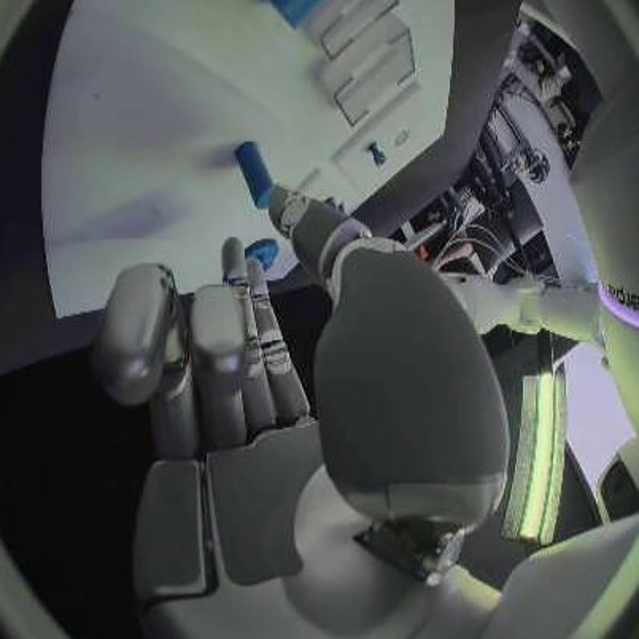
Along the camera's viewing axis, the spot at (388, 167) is 27.2 centimeters out.
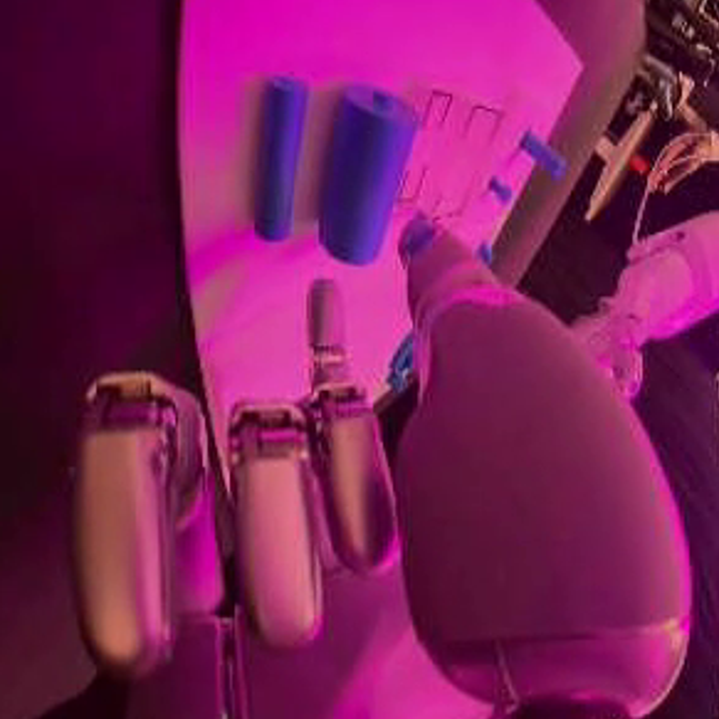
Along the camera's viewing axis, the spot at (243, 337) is 17.0 centimeters out.
